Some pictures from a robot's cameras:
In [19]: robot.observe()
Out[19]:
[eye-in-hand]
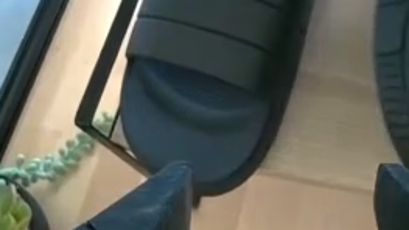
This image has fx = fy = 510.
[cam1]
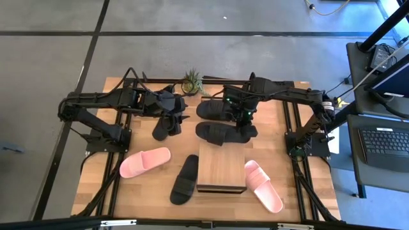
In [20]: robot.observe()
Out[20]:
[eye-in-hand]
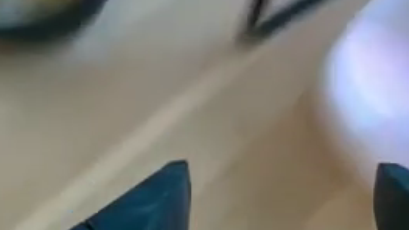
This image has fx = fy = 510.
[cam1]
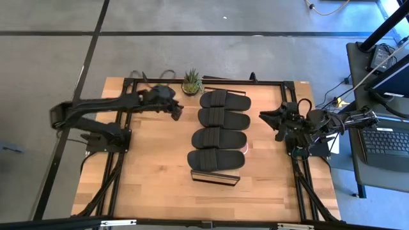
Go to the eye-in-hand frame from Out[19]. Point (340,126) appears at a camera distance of 10.6 in.
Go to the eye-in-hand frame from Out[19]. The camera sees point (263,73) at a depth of 9.5 in.
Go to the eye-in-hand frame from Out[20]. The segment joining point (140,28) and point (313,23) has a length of 3.3 in.
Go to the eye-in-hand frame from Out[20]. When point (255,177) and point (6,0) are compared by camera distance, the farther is point (255,177).
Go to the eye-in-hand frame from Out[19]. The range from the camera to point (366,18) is 11.6 in.
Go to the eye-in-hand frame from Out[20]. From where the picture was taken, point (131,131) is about 8.6 in away.
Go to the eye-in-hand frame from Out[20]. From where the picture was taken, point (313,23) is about 9.6 in away.
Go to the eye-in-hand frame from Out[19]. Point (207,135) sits 10.1 in from the camera.
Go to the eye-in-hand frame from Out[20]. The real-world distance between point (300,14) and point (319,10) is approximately 0.4 in.
